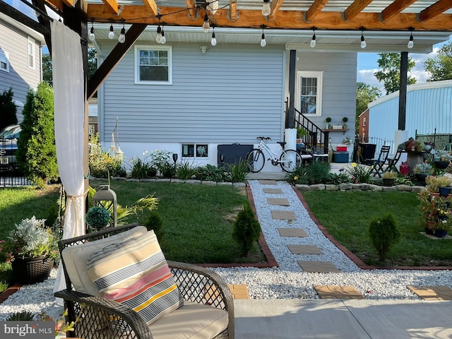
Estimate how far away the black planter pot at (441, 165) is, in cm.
914.8
